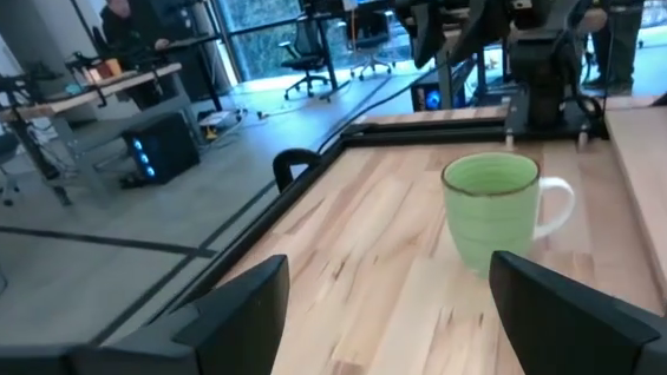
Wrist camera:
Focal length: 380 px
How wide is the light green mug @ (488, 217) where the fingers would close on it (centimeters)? About 9.4 cm
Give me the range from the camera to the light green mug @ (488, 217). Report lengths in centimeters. About 32.9 cm
